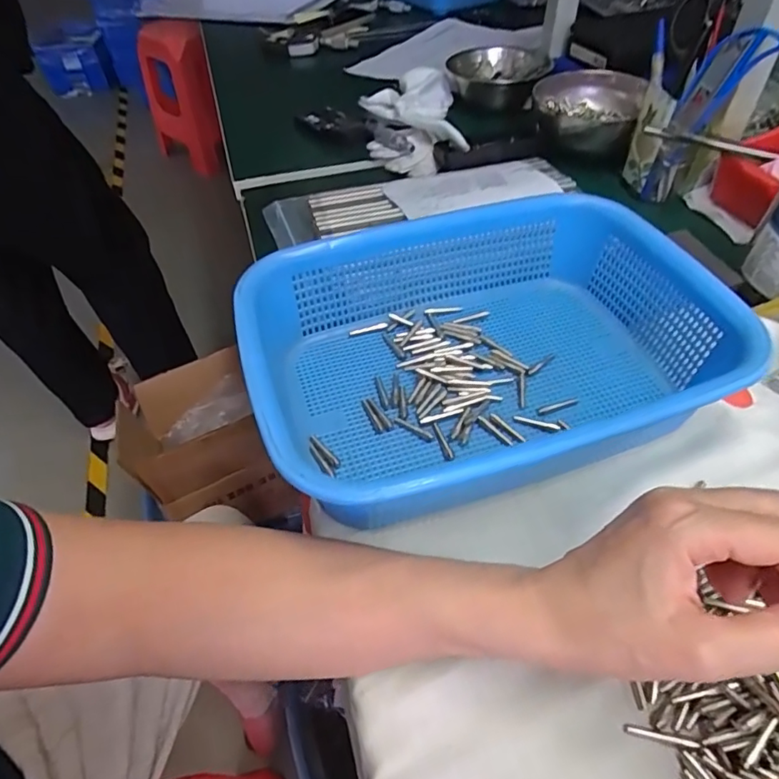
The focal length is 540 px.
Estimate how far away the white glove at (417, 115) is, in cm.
63.6
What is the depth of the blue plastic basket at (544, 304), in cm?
34.9
